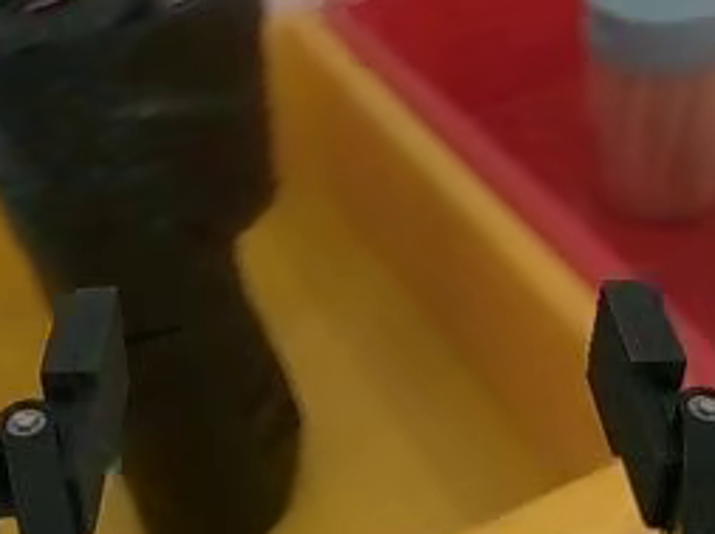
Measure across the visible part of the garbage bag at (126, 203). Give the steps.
Physical size ≈ 6.5 cm
Edges: (24, 250), (273, 136)
Size in the image = √((273 - 24)² + (250 - 136)²) = 274 px
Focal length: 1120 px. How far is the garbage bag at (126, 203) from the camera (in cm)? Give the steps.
Depth = focal length · physical size / size in the image = 1120 · 6.5 / 274 = 26.6 cm
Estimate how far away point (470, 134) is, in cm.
35.5
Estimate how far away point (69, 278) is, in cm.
26.5
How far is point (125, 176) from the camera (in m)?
0.247
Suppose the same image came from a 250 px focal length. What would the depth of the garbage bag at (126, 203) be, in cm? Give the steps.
Depth = focal length · physical size / size in the image = 250 · 6.5 / 274 = 5.9 cm
